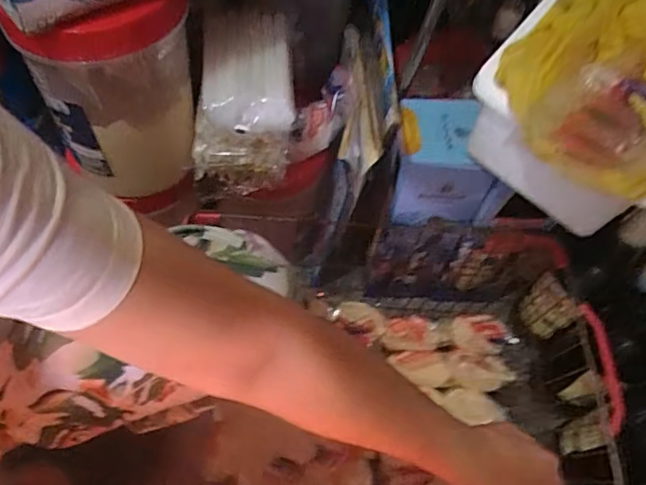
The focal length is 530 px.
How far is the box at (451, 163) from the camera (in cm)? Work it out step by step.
Opposite edges: (451, 98), (451, 222)
True span ≈ 14.4 cm
Span in the image = 222 - 98 = 124 px
Depth = focal length · true span / span in the image = 530 · 14.4 / 124 = 61.5 cm
